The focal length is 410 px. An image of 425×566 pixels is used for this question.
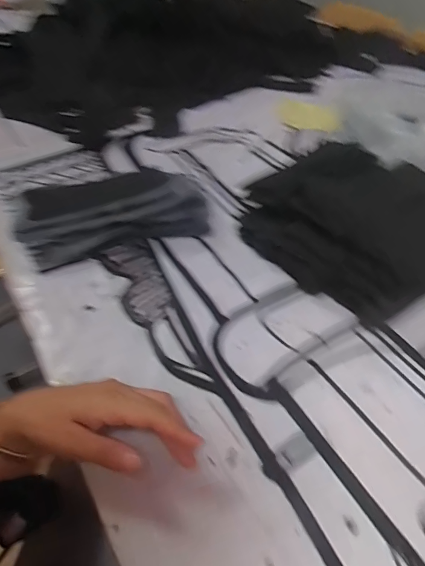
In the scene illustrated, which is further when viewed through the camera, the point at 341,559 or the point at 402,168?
the point at 402,168

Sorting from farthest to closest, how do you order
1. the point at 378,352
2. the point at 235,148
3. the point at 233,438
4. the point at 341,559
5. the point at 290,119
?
the point at 290,119, the point at 235,148, the point at 378,352, the point at 233,438, the point at 341,559

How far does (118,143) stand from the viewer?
85.4cm

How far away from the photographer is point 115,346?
453 millimetres

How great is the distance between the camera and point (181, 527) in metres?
0.326

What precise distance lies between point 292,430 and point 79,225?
0.367m

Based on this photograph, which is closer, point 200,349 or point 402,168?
point 200,349

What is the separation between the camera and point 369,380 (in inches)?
16.55

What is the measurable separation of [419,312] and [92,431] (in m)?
0.377

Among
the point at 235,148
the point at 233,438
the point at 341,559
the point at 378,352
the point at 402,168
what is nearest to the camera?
the point at 341,559

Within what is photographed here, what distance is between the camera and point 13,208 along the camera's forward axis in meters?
0.642

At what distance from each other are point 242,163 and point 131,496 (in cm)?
58.6

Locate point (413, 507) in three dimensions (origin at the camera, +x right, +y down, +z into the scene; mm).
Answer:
(166, 185, 338)

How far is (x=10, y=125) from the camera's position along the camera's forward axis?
0.898 meters

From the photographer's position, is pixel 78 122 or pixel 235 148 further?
pixel 78 122

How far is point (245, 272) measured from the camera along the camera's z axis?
1.760 ft

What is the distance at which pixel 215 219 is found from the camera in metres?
0.610

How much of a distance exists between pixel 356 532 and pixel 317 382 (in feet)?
0.451

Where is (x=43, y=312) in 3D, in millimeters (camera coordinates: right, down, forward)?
(-205, 36, 497)

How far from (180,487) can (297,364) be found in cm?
17.2

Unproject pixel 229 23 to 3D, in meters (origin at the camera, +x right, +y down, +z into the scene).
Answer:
(0.049, -0.744, 1.171)

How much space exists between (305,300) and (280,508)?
0.238 m

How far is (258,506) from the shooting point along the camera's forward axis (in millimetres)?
336
